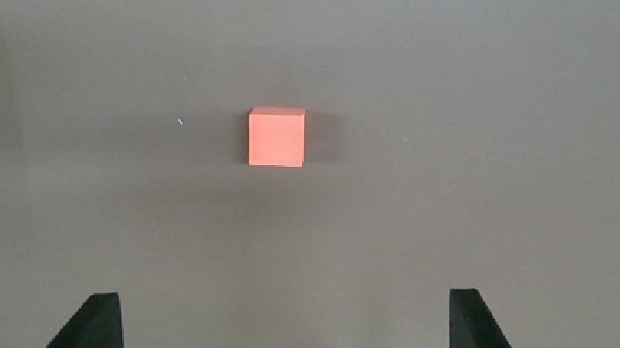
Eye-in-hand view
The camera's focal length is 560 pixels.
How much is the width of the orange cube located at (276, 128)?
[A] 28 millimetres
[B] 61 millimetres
B
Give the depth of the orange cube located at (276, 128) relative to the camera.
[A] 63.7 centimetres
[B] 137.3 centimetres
A
